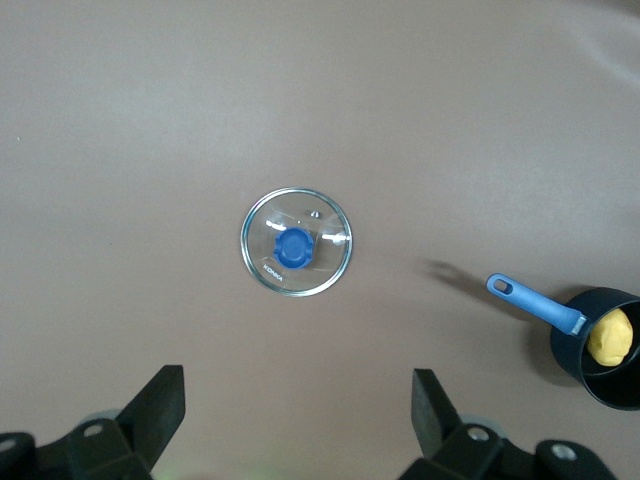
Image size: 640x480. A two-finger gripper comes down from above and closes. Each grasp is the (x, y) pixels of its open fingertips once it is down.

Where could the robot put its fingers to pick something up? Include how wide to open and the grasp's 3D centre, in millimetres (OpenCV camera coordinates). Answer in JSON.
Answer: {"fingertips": [[271, 235], [319, 256]], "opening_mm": 78, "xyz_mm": [-41, 2, 578]}

